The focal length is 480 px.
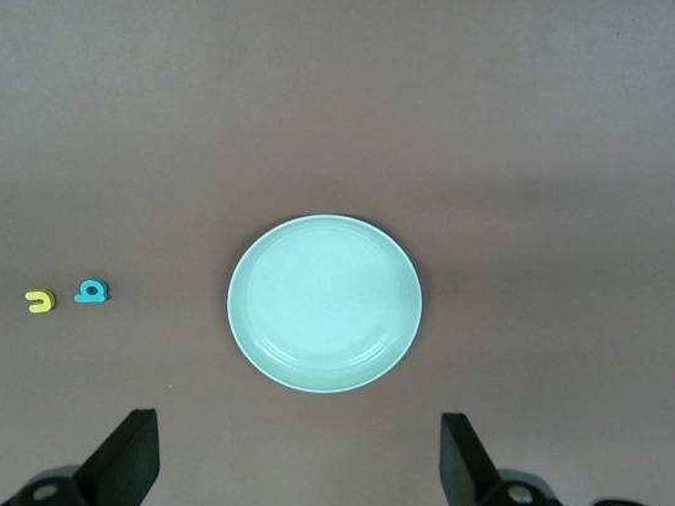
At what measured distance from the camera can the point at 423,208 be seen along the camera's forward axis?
487 mm

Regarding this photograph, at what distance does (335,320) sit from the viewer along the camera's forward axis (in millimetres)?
518

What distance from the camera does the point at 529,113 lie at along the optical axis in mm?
460

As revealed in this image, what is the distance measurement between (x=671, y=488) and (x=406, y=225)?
1.593 feet

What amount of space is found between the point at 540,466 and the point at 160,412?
0.460 meters

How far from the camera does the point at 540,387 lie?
1.812ft

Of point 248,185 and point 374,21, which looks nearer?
point 374,21

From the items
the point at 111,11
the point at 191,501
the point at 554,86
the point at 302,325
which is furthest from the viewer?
the point at 191,501

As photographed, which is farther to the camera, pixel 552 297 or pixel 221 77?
pixel 552 297

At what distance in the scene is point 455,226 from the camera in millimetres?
493

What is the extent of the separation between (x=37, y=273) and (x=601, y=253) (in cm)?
59.2

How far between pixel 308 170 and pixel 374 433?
1.044 feet

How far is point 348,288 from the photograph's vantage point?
508 millimetres

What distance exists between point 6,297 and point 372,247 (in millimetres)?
390

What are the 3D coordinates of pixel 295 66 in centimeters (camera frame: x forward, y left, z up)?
(44.2, 3.8, 17.3)

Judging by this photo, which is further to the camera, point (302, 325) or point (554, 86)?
point (302, 325)

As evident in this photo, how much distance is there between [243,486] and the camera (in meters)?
0.588

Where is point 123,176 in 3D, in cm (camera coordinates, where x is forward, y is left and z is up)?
(46.8, 21.0, 7.5)

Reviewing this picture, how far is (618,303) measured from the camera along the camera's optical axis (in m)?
0.524

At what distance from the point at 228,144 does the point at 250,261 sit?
11.6 cm

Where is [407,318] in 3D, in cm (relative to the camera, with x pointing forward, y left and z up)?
(50.5, -7.3, -6.8)

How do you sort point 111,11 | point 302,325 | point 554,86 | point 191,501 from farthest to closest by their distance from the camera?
point 191,501
point 302,325
point 554,86
point 111,11

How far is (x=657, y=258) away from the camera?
0.509 m
